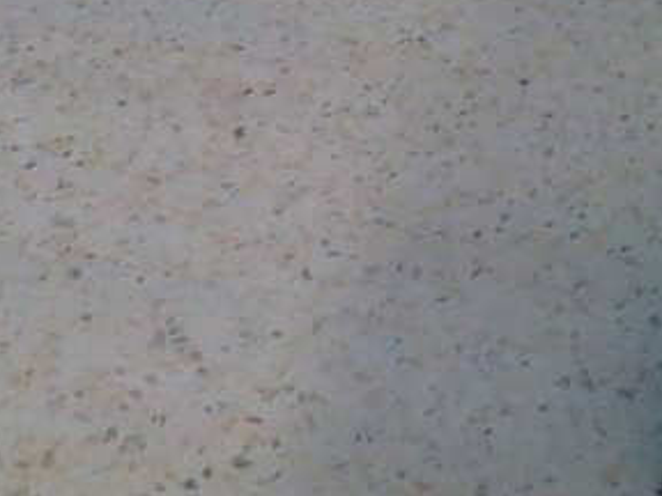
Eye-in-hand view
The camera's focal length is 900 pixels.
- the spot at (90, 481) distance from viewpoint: 0.191m
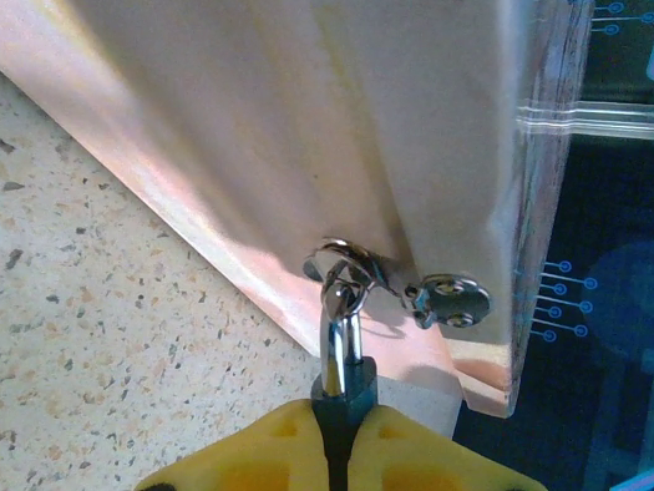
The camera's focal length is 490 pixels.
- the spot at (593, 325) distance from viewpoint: 0.692m
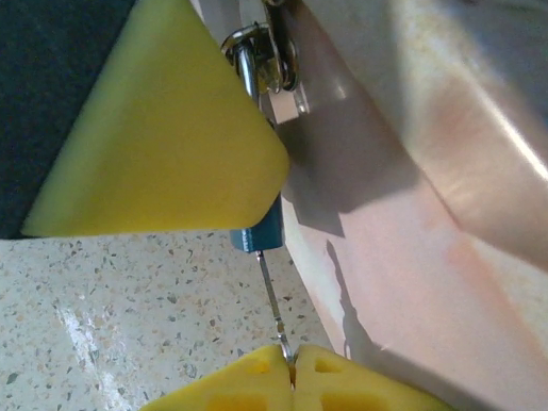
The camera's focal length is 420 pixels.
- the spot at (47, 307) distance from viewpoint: 0.183m
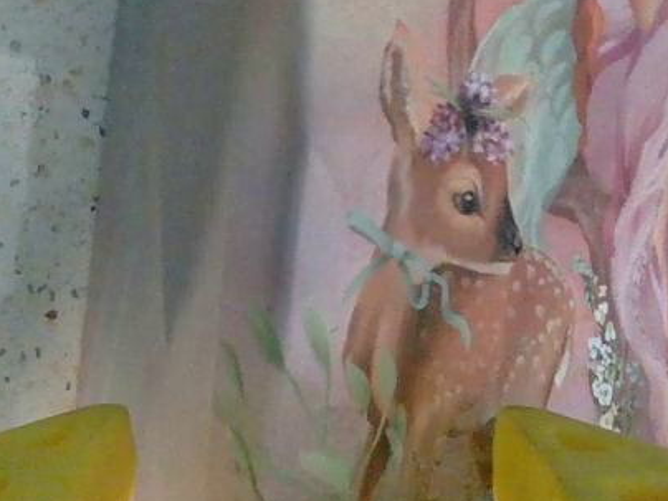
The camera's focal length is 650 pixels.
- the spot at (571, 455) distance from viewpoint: 0.078m
